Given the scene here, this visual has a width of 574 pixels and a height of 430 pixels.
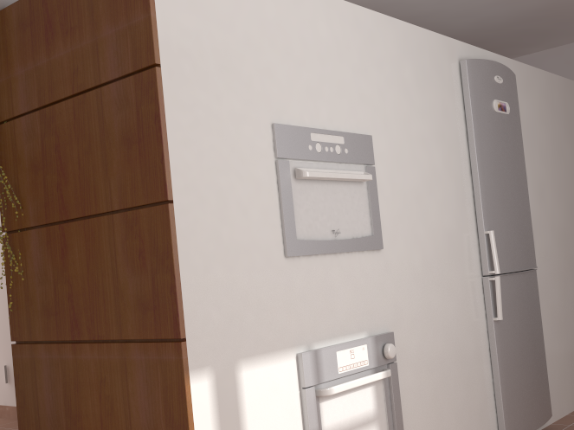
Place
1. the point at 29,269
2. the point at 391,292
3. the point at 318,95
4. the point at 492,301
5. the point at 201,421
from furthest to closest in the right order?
the point at 492,301
the point at 391,292
the point at 318,95
the point at 29,269
the point at 201,421

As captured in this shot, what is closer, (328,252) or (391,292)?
(328,252)

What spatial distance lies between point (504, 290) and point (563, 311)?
0.93m

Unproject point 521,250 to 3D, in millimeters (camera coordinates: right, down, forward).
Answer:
(1186, 182, 3987)

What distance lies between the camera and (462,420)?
11.3ft

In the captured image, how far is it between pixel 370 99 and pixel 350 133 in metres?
0.25

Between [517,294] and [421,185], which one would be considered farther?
[517,294]

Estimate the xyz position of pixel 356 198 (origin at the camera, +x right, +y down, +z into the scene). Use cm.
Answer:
(26, -6, 296)

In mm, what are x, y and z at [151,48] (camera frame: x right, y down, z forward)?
(-393, -483, 2231)

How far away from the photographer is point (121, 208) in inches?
91.6

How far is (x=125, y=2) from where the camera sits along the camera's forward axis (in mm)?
2303

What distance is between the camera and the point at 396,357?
3068 millimetres

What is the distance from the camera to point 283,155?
8.62 feet

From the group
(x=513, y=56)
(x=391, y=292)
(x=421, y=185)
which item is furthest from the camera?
(x=513, y=56)

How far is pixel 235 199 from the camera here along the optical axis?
2.43 m

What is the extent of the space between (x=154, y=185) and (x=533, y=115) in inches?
116

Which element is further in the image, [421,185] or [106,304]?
[421,185]

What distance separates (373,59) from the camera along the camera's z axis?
3.19m

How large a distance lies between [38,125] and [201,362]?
1.02 m

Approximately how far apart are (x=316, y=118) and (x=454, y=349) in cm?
131

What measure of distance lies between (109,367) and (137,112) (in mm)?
798

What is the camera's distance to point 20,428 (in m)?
2.69

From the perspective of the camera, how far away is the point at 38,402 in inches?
103
